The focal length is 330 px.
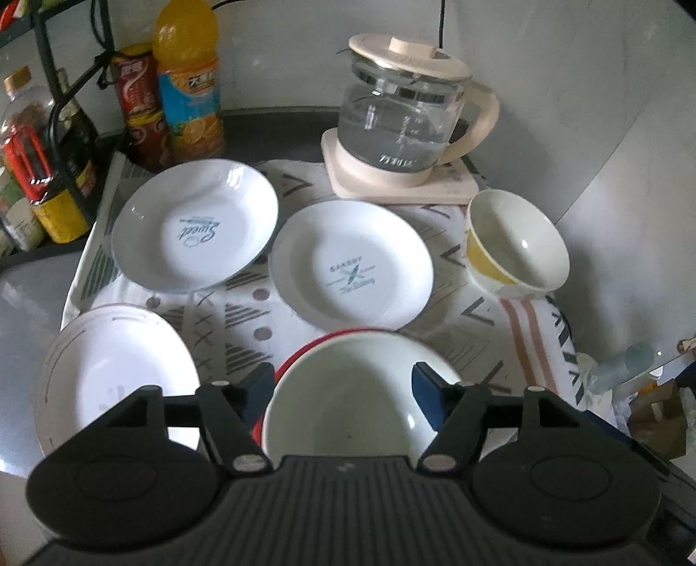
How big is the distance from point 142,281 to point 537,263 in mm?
477

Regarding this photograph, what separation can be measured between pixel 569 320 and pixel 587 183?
455mm

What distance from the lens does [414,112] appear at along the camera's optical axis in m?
0.310

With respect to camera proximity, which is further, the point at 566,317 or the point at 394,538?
the point at 566,317

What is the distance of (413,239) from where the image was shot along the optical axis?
364 millimetres

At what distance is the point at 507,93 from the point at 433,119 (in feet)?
1.015

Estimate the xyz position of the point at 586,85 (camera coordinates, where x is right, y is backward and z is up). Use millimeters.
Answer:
(513, -434, 441)

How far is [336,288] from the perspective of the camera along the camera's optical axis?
1.143 ft

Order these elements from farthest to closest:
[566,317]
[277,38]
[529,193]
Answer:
[566,317], [529,193], [277,38]

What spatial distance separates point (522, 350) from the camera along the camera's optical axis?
34.8 centimetres

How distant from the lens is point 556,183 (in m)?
0.727

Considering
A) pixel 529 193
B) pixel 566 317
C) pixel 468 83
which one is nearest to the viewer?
pixel 468 83

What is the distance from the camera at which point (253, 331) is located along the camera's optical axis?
0.310m

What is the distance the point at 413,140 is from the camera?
1.117 feet

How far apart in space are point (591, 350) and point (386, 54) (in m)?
1.018

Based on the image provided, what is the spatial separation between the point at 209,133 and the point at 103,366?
12.57 inches

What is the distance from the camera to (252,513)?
0.044 meters

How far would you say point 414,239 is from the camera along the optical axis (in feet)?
1.190

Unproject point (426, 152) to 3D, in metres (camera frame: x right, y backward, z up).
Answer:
(0.099, -0.364, 0.173)

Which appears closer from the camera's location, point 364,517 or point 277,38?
point 364,517

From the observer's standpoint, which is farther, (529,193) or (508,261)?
(529,193)

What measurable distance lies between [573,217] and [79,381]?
1.219 metres

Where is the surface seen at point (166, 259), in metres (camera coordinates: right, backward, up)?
(-0.207, -0.332, 0.038)
